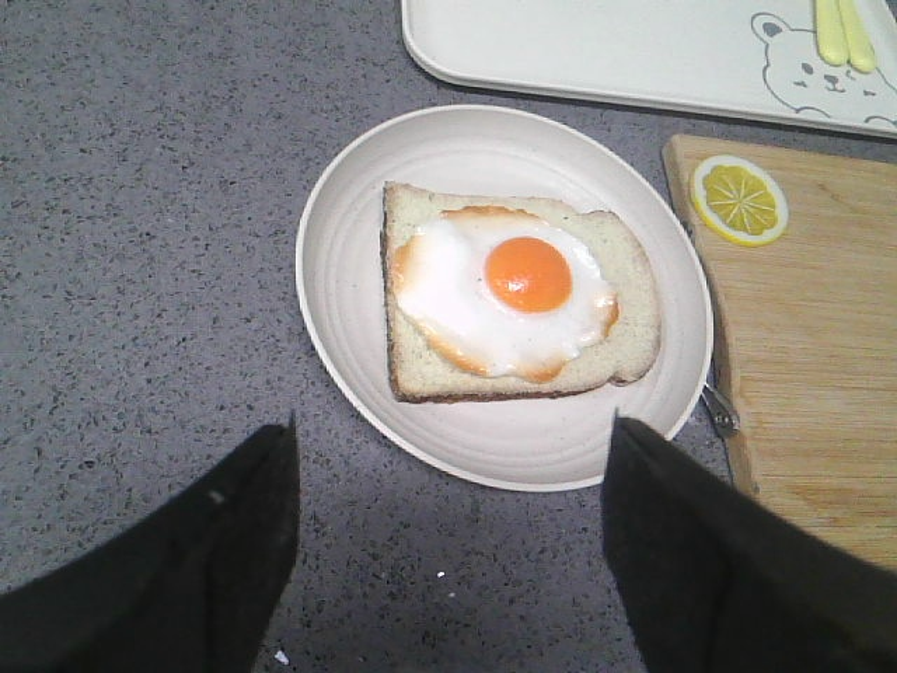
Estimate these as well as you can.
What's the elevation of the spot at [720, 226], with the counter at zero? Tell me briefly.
It's 17 millimetres up.

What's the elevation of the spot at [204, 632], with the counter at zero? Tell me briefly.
Its height is 193 millimetres.

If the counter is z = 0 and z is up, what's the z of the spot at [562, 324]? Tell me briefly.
Its height is 23 millimetres.

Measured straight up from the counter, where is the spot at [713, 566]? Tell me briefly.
Its height is 210 millimetres.

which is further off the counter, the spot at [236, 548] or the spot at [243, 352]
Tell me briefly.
It's the spot at [236, 548].

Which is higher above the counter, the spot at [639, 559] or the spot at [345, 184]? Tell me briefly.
It's the spot at [639, 559].

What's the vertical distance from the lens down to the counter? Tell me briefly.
It's 285 millimetres up.

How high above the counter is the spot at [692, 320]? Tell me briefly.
Its height is 19 millimetres.

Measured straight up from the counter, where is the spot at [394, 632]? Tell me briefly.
It's 0 millimetres up.

